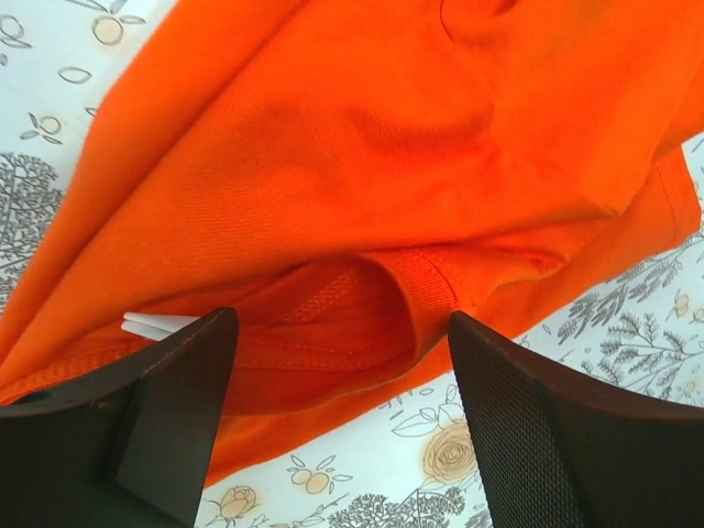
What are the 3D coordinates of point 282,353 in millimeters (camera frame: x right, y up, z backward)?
(-23, -32, -162)

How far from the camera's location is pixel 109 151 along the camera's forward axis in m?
0.129

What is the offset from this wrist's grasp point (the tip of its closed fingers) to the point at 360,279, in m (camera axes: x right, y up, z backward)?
(0.008, 0.013, -0.017)

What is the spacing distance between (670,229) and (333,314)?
0.576 feet

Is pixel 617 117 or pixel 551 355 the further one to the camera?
pixel 551 355

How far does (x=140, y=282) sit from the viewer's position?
134mm

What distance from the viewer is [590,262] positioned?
0.671 ft

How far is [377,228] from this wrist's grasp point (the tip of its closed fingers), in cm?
3.4

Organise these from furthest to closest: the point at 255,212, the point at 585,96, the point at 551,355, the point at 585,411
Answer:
the point at 551,355, the point at 585,96, the point at 255,212, the point at 585,411

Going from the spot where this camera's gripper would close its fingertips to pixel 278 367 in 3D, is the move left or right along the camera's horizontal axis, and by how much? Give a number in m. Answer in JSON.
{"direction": "left", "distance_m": 0.022}

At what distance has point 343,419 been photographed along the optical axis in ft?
0.616

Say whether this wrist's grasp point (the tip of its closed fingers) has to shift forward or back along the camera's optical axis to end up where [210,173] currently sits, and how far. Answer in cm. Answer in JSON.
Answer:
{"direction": "back", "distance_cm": 1.8}

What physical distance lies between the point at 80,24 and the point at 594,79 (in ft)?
0.580

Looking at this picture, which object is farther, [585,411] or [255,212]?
[255,212]

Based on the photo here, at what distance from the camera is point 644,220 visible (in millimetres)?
207

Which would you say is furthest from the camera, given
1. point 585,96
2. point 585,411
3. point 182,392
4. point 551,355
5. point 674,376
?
point 674,376

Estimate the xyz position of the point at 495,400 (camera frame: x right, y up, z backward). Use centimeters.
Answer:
(3.6, -3.1, -10.2)

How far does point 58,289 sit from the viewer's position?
0.135m

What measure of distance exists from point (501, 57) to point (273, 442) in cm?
16.7

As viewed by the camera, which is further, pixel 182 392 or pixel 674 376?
pixel 674 376

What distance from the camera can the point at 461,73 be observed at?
0.458 ft

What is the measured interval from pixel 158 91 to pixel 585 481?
0.139m

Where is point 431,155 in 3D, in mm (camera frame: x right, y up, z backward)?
(31, 39, -151)

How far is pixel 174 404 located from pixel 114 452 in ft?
0.081

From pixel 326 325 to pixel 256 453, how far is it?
0.063m

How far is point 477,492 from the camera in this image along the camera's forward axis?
0.250 meters

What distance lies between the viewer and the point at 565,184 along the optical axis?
6.52 inches
